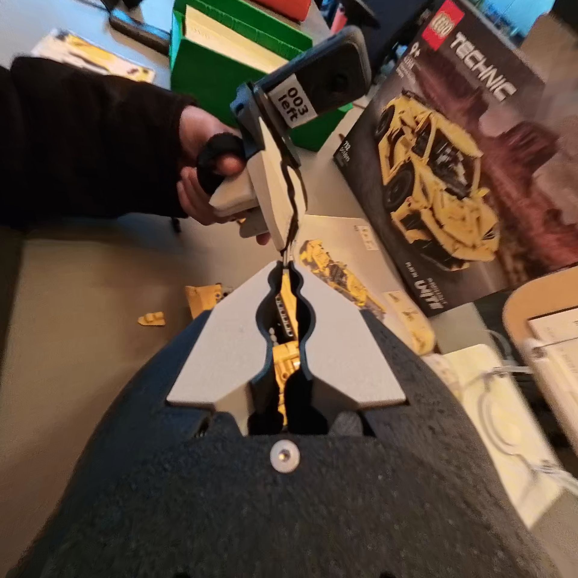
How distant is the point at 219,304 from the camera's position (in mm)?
98

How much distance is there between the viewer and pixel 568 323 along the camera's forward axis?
259 mm

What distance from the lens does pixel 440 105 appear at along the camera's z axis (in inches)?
13.67

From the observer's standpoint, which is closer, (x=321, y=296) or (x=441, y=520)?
(x=441, y=520)

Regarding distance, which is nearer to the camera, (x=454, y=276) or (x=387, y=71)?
(x=454, y=276)

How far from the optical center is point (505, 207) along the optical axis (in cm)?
31.1

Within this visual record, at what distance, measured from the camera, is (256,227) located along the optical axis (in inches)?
7.78

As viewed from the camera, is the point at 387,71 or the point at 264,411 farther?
the point at 387,71

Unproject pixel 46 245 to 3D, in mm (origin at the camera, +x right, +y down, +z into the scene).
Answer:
(-242, -43, 242)

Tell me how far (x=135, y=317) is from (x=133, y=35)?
51.5cm

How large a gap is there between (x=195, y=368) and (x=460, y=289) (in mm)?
415

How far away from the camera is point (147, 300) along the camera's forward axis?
259 millimetres

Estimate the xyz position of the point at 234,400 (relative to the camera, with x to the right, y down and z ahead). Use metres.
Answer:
(-0.015, 0.030, 0.065)

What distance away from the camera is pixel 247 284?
11.2 centimetres

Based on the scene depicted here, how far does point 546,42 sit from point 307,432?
2142mm

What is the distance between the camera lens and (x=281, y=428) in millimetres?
215

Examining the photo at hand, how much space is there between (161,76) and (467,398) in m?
0.726
